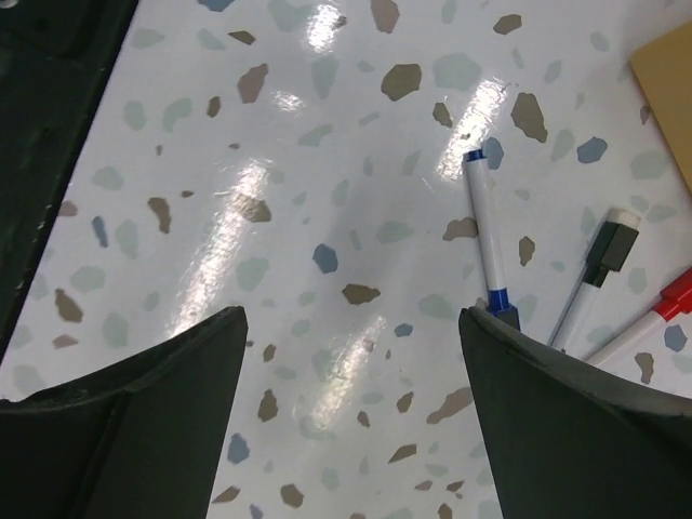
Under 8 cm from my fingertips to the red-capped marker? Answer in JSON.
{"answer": false}
